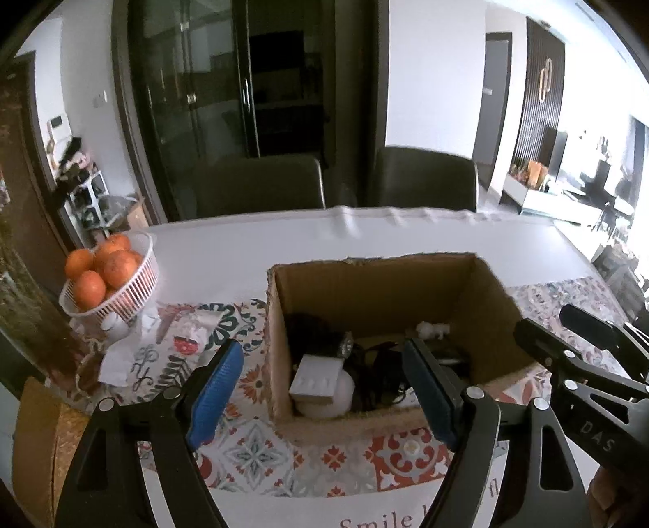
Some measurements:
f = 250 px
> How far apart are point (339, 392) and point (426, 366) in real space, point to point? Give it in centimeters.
17.6 cm
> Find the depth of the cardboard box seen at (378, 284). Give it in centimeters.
26.8 cm
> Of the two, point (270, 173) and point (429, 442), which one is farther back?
point (270, 173)
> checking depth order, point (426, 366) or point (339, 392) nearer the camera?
point (426, 366)
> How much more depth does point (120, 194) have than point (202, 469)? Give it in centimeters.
109.7 cm
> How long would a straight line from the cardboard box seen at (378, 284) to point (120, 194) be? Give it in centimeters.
189.1 cm
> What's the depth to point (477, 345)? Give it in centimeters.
25.6 cm
